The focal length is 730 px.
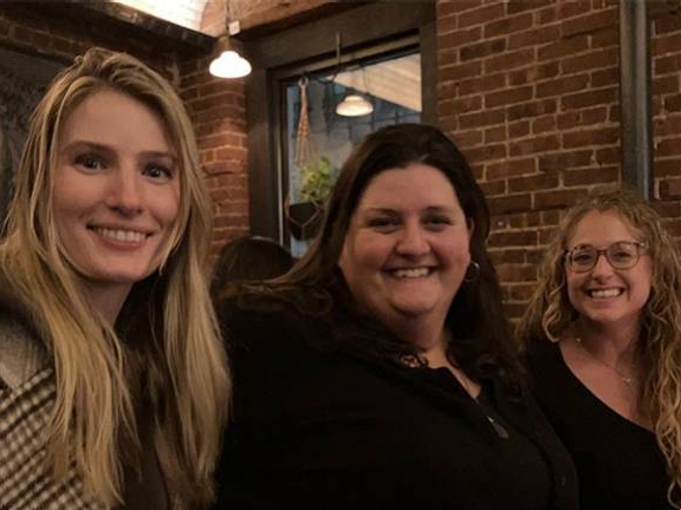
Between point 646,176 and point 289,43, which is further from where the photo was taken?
point 289,43

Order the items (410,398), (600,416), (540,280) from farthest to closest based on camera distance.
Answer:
(540,280)
(600,416)
(410,398)

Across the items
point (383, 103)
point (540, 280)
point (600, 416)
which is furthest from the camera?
point (383, 103)

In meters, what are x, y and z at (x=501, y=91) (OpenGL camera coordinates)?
(0.78, 0.80, -3.59)

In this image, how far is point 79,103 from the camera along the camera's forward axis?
1134mm

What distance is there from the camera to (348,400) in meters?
1.37

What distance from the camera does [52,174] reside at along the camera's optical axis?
1.10m

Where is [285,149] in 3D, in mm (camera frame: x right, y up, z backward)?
(-365, 701, -4843)

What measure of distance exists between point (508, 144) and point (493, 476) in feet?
7.97

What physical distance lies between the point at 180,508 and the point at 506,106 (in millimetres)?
2824

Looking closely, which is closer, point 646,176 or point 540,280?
point 540,280

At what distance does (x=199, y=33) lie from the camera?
15.5 ft

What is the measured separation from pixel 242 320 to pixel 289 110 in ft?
11.7

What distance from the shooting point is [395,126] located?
5.13 ft

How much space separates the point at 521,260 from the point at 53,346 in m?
2.80

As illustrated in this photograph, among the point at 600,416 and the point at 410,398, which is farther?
the point at 600,416

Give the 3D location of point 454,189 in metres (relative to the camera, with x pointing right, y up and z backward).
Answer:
(0.24, 0.14, -1.58)

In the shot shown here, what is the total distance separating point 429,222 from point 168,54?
3.90 m

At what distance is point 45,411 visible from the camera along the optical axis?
3.32ft

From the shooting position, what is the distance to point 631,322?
215 centimetres

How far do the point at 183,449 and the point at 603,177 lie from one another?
8.53 ft

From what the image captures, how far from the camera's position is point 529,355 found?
84.5 inches

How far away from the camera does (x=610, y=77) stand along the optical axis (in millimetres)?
3290
